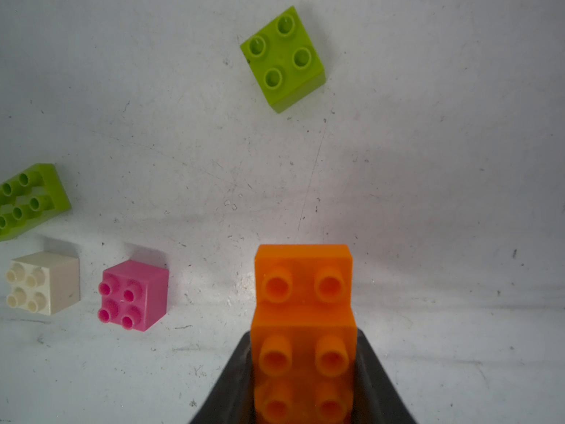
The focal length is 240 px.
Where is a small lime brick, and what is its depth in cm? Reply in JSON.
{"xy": [283, 57], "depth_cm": 12.1}
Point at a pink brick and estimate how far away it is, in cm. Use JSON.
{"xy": [132, 295], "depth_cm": 14.7}
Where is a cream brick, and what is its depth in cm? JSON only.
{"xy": [43, 282], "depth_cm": 15.7}
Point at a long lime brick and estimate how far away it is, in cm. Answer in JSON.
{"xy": [20, 204], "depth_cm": 16.1}
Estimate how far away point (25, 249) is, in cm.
17.9
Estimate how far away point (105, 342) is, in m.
0.177
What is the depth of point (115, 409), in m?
0.181
